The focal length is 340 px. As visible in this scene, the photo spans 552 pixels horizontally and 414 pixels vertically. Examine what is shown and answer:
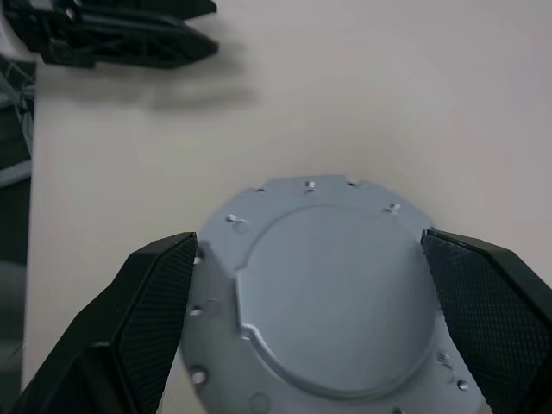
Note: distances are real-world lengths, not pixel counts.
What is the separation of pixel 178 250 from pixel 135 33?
0.138m

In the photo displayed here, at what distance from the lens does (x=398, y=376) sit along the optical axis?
0.081 m

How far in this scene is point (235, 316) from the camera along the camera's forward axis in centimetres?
8.6

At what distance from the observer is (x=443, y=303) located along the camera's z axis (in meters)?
0.088

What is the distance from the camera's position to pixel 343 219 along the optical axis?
104 millimetres

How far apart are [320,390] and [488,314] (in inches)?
1.58

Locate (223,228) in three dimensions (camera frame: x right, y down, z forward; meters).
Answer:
(-0.014, 0.007, 0.102)

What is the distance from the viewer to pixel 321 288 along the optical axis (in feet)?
0.301

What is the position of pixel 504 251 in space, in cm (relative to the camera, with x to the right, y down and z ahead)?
(5.0, 1.0, 7.3)

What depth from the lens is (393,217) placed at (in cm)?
10.6

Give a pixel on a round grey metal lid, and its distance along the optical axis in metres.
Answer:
[328, 302], 0.090 metres

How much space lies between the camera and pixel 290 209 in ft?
0.346

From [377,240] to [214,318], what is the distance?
0.169 ft

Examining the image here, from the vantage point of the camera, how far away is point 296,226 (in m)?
0.102

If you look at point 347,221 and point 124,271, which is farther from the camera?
point 347,221

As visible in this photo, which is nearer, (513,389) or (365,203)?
(513,389)

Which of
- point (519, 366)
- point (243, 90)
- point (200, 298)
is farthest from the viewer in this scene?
point (243, 90)
